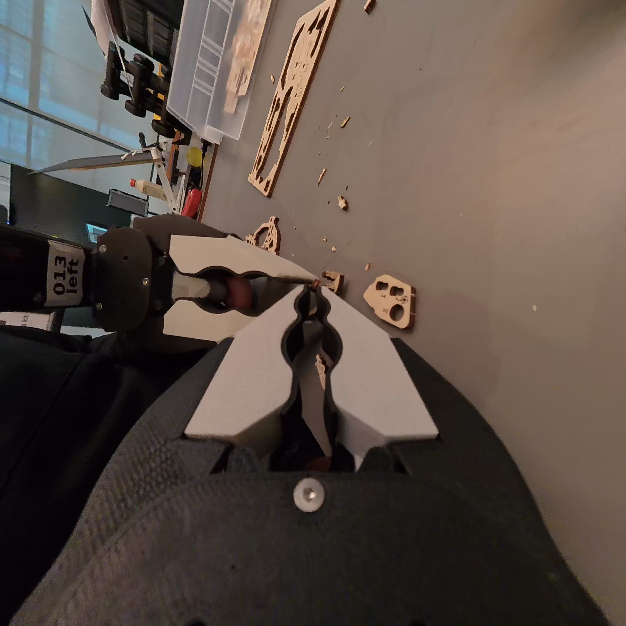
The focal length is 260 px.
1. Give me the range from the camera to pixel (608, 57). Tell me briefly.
Maybe 7.8 centimetres.
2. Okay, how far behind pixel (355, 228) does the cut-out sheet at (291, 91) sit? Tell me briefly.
By about 11.4 centimetres.
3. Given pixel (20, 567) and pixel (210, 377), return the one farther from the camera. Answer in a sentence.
Pixel (20, 567) lies farther out.
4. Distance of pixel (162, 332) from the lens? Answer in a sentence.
Pixel (162, 332) sits about 17.9 centimetres away.
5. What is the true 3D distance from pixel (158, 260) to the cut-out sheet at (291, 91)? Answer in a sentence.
My estimate is 23.3 centimetres.
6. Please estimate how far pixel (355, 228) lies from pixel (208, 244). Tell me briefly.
9.4 centimetres
